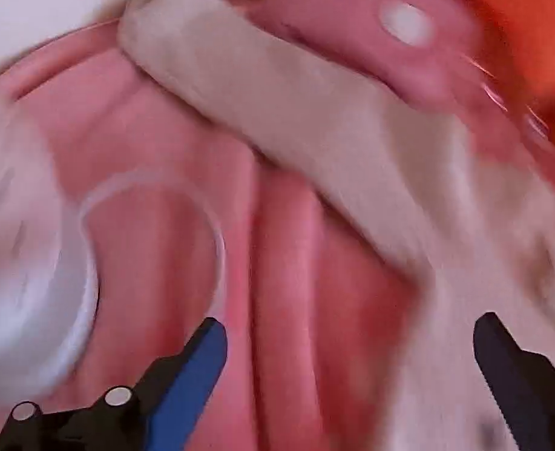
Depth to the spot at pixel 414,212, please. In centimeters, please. Roughly 30.9 centimeters.
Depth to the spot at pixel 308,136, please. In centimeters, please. Roughly 32.7 centimeters.
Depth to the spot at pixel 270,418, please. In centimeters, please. Roughly 20.0 centimeters.
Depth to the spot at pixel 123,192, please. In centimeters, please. Roughly 26.0 centimeters.
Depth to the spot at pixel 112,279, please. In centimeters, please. Roughly 22.7 centimeters.
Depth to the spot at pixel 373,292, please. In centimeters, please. Roughly 27.0 centimeters.
